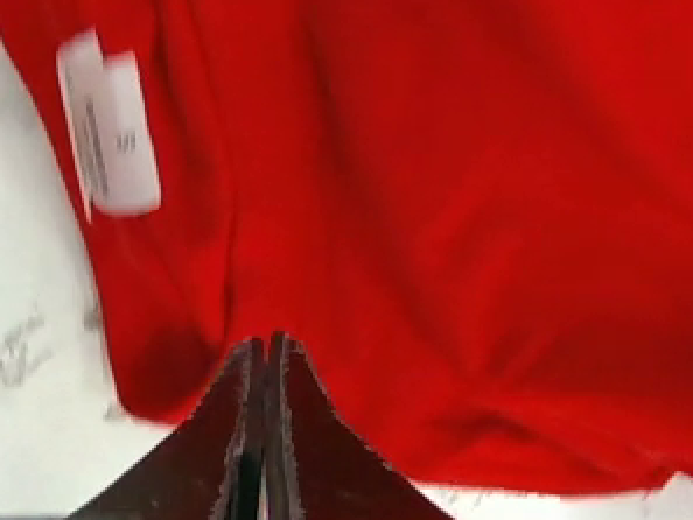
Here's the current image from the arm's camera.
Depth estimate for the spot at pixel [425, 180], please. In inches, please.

roughly 7.8 inches

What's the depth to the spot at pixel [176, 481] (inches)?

roughly 3.5 inches

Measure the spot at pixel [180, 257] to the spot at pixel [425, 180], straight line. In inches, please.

roughly 2.2 inches

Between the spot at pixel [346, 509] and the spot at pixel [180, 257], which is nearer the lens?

the spot at pixel [346, 509]

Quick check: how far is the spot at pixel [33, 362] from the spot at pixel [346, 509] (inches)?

roughly 5.8 inches

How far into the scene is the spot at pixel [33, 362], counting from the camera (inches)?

roughly 8.3 inches

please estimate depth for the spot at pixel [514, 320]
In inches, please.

roughly 8.4 inches

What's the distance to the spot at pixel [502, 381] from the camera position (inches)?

roughly 8.6 inches

